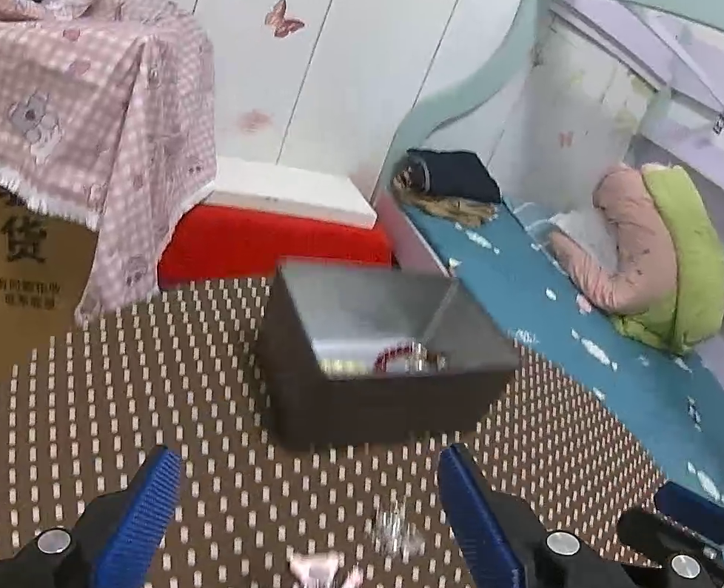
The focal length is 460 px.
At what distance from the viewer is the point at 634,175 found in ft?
4.644

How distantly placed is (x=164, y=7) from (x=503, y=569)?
1275 millimetres

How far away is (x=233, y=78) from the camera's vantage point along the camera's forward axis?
4.310 feet

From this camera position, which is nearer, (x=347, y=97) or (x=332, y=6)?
(x=332, y=6)

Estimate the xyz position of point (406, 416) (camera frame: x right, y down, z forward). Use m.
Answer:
(0.027, 0.071, 0.259)

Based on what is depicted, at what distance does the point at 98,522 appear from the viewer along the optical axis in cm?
7.0

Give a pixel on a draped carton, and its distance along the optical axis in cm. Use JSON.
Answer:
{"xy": [29, 284], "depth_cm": 75.4}

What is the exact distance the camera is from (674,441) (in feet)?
3.123

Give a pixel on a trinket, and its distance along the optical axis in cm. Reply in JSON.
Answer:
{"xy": [396, 532], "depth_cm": 22.0}

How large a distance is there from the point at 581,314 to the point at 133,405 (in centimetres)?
136.6

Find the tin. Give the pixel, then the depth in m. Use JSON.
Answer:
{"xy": [385, 387], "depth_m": 0.232}

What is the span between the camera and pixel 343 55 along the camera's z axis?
4.498ft

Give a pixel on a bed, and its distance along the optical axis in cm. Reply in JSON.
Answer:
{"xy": [600, 358], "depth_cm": 114.0}

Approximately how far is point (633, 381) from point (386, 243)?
33.72 inches

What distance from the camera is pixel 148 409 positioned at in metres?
0.232

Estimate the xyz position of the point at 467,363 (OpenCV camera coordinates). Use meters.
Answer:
(0.077, 0.049, 0.323)

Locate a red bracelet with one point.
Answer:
(408, 349)

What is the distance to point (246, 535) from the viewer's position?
0.195 meters

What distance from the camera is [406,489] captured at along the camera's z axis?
9.96 inches

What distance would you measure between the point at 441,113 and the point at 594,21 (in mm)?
792

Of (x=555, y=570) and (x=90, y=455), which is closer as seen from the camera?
(x=555, y=570)

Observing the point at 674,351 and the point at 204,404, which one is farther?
the point at 674,351

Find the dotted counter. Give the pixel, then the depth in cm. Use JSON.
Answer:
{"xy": [192, 372], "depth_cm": 26.7}
